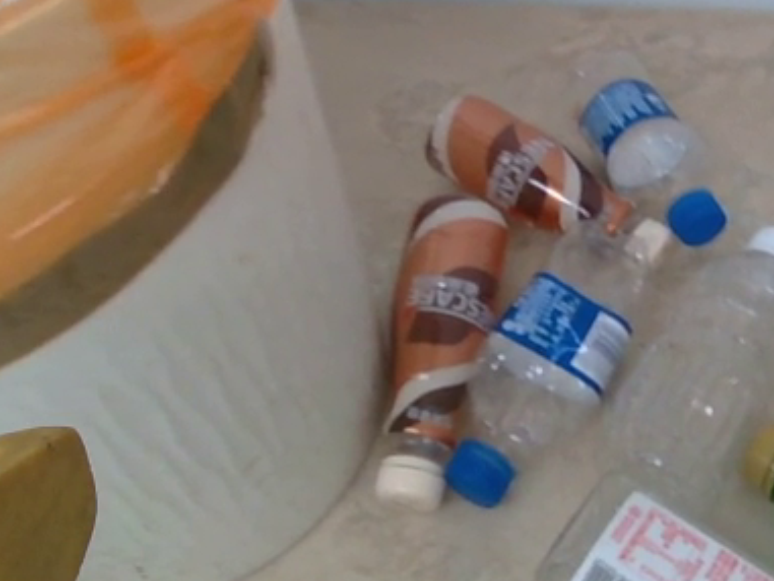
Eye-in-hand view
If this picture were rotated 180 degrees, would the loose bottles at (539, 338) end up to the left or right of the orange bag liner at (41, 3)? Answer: left
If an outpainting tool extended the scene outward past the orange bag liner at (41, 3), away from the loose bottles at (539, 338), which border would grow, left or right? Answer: left
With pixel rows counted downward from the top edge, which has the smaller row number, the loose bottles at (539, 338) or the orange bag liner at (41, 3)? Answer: the orange bag liner
